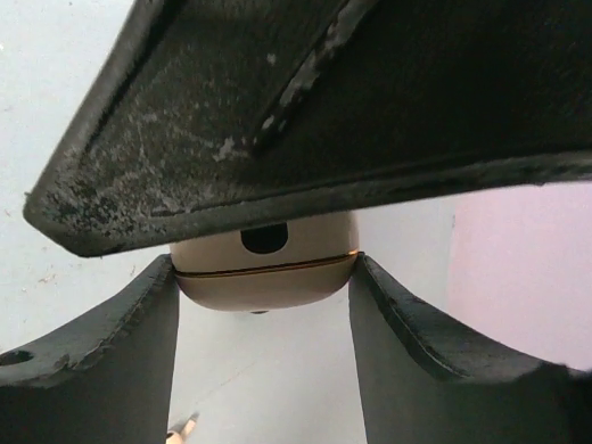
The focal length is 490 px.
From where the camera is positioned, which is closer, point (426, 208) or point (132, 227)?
point (132, 227)

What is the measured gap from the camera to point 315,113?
0.210 feet

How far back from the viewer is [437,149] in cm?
6.4

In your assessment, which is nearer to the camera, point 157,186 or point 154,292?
point 157,186

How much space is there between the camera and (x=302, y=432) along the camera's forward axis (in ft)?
1.565

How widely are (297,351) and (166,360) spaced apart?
34.2cm

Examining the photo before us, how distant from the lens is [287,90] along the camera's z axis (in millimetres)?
63

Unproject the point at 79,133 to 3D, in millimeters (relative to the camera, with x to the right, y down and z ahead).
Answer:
(-30, -12, 66)

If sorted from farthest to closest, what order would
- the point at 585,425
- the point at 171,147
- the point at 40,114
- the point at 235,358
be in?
the point at 235,358 > the point at 40,114 > the point at 171,147 > the point at 585,425

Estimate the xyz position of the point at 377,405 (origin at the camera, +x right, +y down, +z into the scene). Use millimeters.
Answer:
(18, 41, 112)

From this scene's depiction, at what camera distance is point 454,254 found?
677 mm

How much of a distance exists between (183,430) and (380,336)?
30.1 centimetres

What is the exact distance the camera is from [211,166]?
6.7 centimetres

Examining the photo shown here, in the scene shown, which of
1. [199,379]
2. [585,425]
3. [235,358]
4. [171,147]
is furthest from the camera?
[235,358]

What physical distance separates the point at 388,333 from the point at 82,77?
23.1 centimetres

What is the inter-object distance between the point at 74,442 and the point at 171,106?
46mm

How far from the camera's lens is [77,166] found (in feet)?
0.222

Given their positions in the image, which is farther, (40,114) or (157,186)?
(40,114)

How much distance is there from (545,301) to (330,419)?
30.5cm

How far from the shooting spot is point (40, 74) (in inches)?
9.53

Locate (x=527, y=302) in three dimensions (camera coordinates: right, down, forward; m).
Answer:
(0.287, 0.099, 0.627)

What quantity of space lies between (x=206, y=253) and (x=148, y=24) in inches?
2.94

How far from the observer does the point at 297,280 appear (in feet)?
0.425
